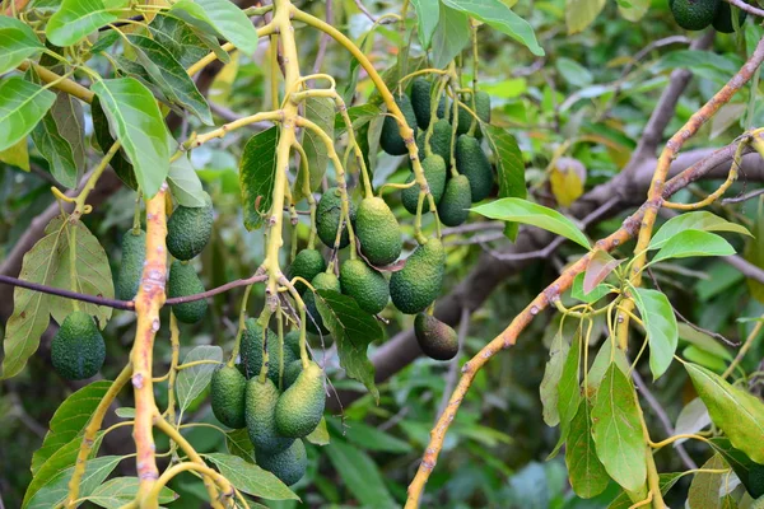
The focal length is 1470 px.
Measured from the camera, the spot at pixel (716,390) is 1.9 metres away.
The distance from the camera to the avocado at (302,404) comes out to 1.7 metres.
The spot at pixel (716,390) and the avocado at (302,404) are 0.6 metres apart.
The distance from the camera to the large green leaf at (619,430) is 1.9 metres.
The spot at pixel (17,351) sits 2.0 metres from the camera.
